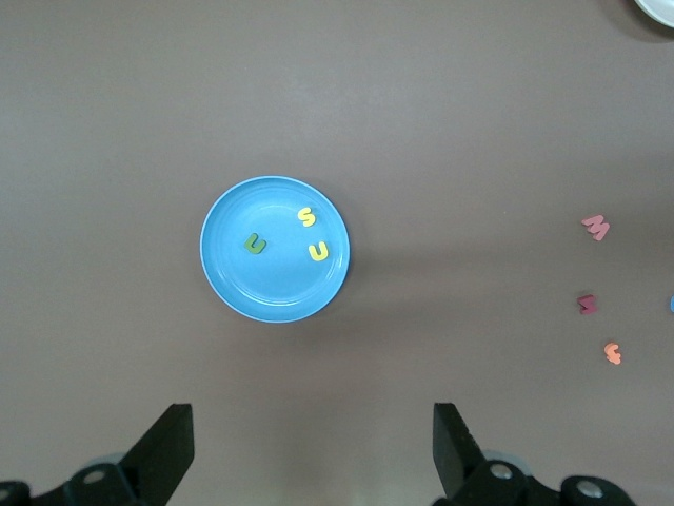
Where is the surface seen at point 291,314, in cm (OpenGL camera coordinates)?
(-6.7, -7.8, -56.0)

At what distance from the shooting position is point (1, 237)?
56.5cm

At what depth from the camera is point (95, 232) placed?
1.842ft

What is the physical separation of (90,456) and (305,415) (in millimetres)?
351

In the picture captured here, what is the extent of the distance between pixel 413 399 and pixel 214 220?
384 mm

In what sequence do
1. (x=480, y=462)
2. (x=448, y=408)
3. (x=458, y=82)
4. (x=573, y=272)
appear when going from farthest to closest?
(x=573, y=272), (x=458, y=82), (x=448, y=408), (x=480, y=462)

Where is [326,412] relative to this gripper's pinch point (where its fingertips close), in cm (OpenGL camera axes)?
(-1.0, -17.1, -45.0)

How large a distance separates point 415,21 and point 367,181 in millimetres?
203

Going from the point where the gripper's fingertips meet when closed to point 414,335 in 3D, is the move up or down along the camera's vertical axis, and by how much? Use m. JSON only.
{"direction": "down", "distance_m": 0.050}

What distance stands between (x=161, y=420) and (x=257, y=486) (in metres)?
0.60

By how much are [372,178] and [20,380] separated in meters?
0.60

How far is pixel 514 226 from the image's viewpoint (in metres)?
0.55

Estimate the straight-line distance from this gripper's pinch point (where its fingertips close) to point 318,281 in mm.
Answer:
396

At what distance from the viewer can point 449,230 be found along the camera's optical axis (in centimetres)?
55.4

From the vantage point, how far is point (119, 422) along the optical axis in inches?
24.54

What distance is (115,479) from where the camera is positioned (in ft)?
0.34

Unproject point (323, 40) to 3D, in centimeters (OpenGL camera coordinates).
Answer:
(-2.1, 27.0, -50.6)

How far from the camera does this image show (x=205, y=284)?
57.5 cm

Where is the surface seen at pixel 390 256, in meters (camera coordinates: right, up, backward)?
(0.068, 0.001, -0.563)

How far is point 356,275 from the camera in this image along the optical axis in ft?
1.87

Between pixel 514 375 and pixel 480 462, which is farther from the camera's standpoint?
pixel 514 375

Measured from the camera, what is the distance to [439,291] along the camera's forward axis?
1.877 feet

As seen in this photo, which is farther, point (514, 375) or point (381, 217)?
point (514, 375)

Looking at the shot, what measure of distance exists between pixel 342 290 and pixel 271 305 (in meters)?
0.10

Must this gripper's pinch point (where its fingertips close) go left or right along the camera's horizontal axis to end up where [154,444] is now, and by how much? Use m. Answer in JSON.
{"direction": "left", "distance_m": 0.045}

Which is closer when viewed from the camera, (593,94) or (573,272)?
(593,94)

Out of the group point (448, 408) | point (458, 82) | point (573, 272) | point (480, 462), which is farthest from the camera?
point (573, 272)
